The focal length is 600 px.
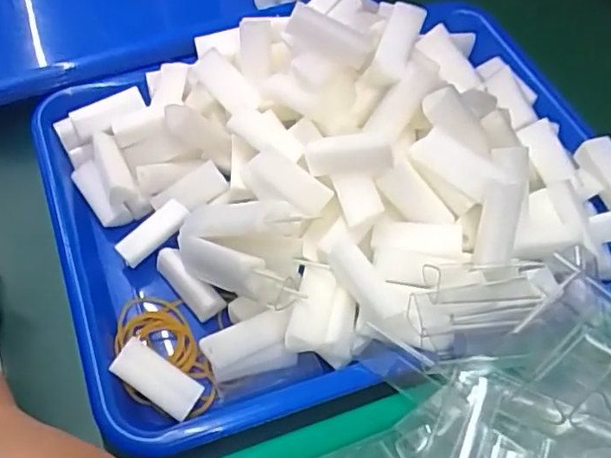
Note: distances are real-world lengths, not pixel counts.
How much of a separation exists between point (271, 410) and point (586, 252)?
7.11 inches

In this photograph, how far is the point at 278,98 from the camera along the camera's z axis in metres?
0.359

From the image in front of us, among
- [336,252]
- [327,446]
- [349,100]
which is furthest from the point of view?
[349,100]

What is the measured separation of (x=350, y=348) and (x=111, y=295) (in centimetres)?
13.7

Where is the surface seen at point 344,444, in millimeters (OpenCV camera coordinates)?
(17, 101, 285)

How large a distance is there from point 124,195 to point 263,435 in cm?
16.0

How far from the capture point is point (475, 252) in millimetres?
334

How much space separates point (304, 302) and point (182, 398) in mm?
77

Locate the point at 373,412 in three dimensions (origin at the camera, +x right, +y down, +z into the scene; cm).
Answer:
(3.1, 8.8, 29.3)

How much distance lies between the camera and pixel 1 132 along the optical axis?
389mm

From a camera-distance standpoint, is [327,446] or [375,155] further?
[375,155]

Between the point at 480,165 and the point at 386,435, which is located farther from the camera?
the point at 480,165

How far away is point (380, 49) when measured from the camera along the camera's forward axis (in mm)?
346

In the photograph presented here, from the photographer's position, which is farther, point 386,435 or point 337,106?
point 337,106

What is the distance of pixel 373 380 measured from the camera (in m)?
0.300

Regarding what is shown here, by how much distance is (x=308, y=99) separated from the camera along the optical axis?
1.106ft

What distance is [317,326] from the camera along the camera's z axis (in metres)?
0.300

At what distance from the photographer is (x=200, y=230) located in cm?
31.1

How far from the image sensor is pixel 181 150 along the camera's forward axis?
0.360 meters

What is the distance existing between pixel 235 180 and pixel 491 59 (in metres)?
0.211

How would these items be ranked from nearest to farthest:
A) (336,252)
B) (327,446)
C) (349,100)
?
(327,446), (336,252), (349,100)

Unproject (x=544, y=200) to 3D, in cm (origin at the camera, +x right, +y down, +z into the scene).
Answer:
(12.7, -1.5, 34.9)

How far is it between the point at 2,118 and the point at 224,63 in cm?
15.6
